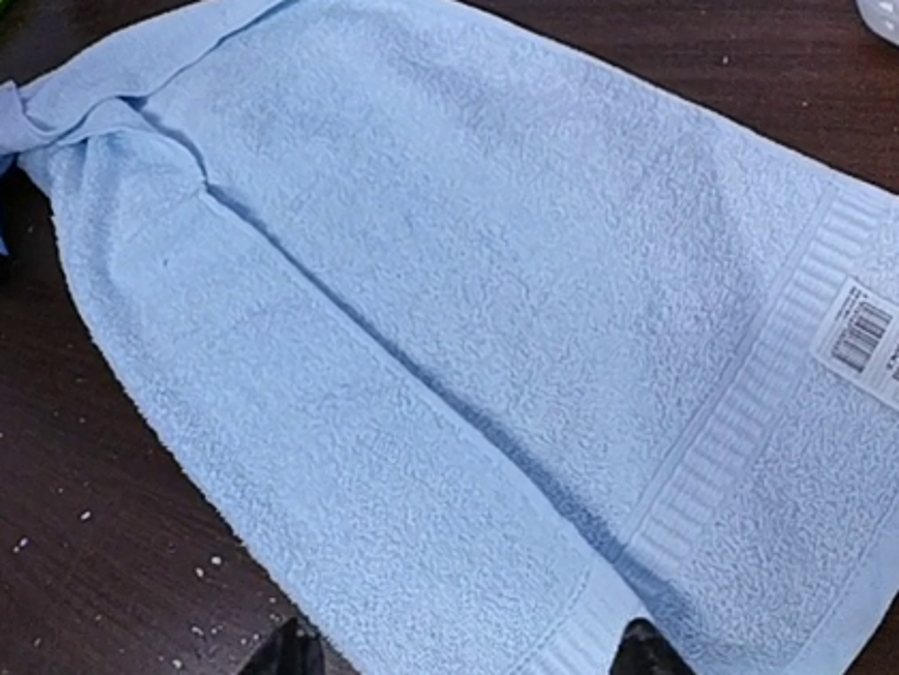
### Swinging the camera left or right would put the small white label at [876, 346] farther from the centre of view. Which is it?
left

### Dragging the small white label at [876, 346] to the right in the image: away from the centre or toward the centre?
away from the centre

